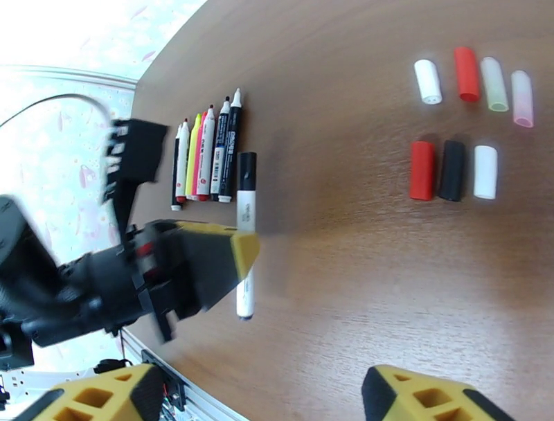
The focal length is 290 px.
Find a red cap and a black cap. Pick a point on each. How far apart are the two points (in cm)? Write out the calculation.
Red cap: pixel (464, 56), depth ≈ 13.1 cm
Black cap: pixel (246, 158), depth ≈ 22.7 cm
Offset in the image plane ≈ 16.1 cm
Depth offset = 22.7 - 13.1 = 9.6 cm
Straight-line distance = sqrt(offset in the image plane^2 + depth offset^2) = sqrt(16.1^2 + 9.6^2) = 18.7 cm
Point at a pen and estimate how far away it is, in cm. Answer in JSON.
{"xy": [226, 189], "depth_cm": 32.2}
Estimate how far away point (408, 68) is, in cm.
17.7
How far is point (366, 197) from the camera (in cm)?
21.1
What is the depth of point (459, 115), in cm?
15.3
